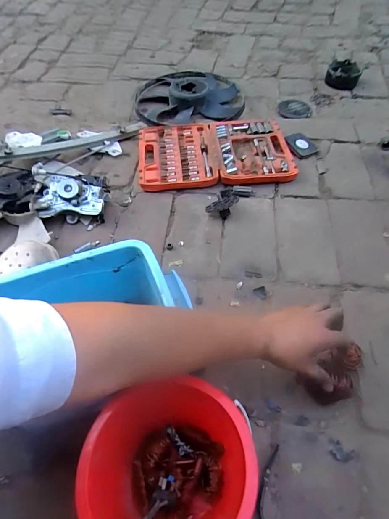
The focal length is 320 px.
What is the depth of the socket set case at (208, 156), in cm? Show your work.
Edge pixels: (137, 166), (292, 155)
Real size ≈ 41.0 cm
Apparent size = √((292 - 137)² + (166 - 155)²) = 155 px
Depth = focal length · real size / apparent size = 320 · 41.0 / 155 = 84.6 cm
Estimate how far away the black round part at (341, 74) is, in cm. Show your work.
Edge pixels: (325, 74), (361, 74)
Real size ≈ 11.7 cm
Apparent size = 361 - 325 = 36 px
Depth = focal length · real size / apparent size = 320 · 11.7 / 36 = 104.0 cm
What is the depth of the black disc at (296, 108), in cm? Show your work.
Edge pixels: (277, 110), (312, 110)
Real size ≈ 10.8 cm
Apparent size = 312 - 277 = 35 px
Depth = focal length · real size / apparent size = 320 · 10.8 / 35 = 98.7 cm
